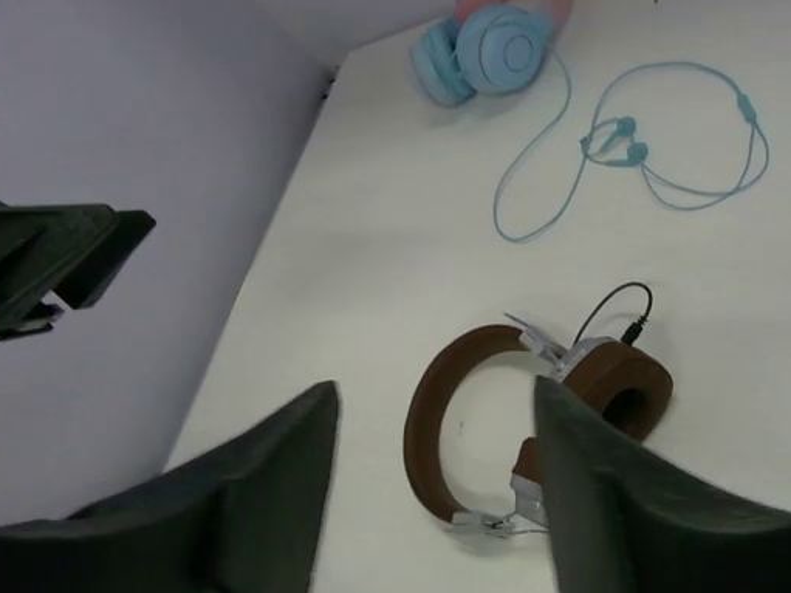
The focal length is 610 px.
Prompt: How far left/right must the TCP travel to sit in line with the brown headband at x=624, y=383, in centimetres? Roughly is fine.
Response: right: 10cm

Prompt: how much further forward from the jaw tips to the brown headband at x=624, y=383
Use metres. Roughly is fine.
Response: 0.12m

